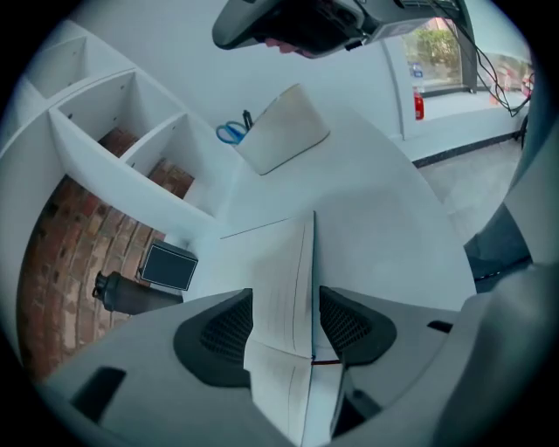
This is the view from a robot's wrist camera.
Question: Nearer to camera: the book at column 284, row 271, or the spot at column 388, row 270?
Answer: the spot at column 388, row 270

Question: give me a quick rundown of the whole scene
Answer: A wrist or gripper camera looks over a white table, with the gripper's dark-padded jaws around an open, pale-paged book or notebook. Farther along the table is a pale container with blue-handled scissors by it, and another dark and grey device hangs in at the top. White shelving with a brick-patterned backing is on the left, and a window is at the upper right.

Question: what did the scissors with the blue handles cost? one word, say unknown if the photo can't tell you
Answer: Unknown

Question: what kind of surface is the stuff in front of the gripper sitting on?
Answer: It's sitting on a smooth white tabletop.

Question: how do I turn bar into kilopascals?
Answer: Multiply the bar value by 100 to get kilopascals.

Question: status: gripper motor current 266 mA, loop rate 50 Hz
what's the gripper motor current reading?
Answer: The gripper motor current is 266 mA.

